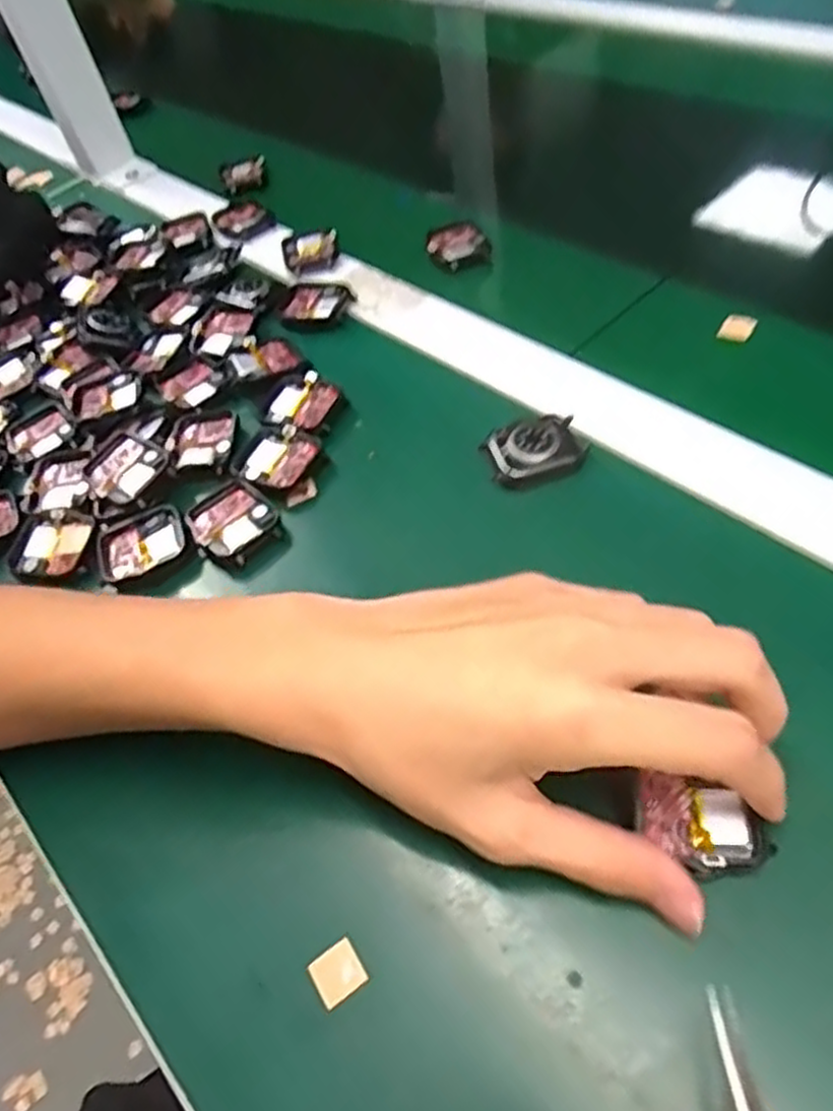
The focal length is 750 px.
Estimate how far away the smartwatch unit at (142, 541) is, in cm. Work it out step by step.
Edges: (98, 562), (185, 529)
True size: about 4.6 cm
Size in the image = sqrt((185 - 98)^2 + (562 - 529)^2) = 93 px
Depth = focal length * true size / size in the image = 750 * 4.6 / 93 = 37.1 cm
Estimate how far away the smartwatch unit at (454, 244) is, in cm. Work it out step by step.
Edges: (428, 256), (487, 237)
True size: about 4.2 cm
Size in the image = sqrt((487 - 428)^2 + (256 - 237)^2) = 62 px
Depth = focal length * true size / size in the image = 750 * 4.2 / 62 = 50.8 cm
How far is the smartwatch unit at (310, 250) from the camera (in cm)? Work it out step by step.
Edges: (283, 257), (338, 249)
True size: about 3.8 cm
Size in the image = sqrt((338 - 283)^2 + (257 - 249)^2) = 56 px
Depth = focal length * true size / size in the image = 750 * 3.8 / 56 = 50.9 cm
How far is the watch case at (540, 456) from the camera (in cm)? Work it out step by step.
Edges: (494, 477), (587, 444)
True size: about 4.8 cm
Size in the image = sqrt((587 - 494)^2 + (477 - 444)^2) = 99 px
Depth = focal length * true size / size in the image = 750 * 4.8 / 99 = 36.4 cm
